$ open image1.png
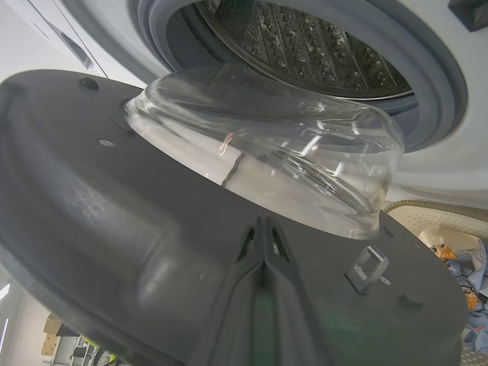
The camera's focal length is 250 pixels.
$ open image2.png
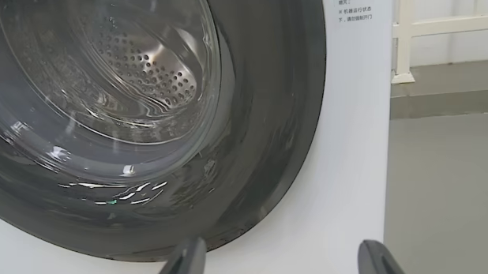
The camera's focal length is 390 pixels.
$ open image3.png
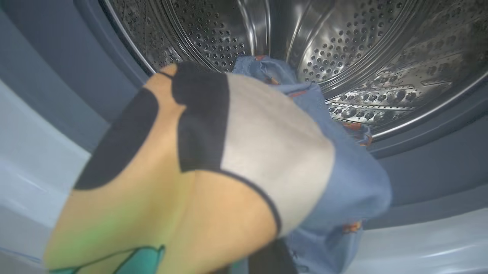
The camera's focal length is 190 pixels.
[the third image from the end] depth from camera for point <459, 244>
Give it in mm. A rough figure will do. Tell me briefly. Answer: It's 388 mm away.
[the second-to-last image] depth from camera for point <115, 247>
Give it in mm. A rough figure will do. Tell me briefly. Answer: 462 mm.
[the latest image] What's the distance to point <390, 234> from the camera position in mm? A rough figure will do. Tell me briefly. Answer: Somewhere near 139 mm.
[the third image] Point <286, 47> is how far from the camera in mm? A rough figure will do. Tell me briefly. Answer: It's roughly 340 mm from the lens.
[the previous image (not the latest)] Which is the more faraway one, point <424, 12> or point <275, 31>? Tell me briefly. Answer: It's point <424, 12>.
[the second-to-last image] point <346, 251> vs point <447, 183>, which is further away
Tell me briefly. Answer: It's point <447, 183>.
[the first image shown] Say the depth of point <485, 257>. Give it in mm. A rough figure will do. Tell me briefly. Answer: It's about 359 mm away.
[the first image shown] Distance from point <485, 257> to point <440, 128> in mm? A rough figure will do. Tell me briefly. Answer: Close to 299 mm.
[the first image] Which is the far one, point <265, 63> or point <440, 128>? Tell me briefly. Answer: Point <265, 63>, it's more distant.
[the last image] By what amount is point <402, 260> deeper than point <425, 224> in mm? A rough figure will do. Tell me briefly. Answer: 24 mm more distance.
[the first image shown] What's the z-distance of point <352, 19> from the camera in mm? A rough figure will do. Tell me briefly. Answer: Point <352, 19> sits about 127 mm away.
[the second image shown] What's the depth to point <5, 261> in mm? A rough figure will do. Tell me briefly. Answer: 563 mm, roughly.
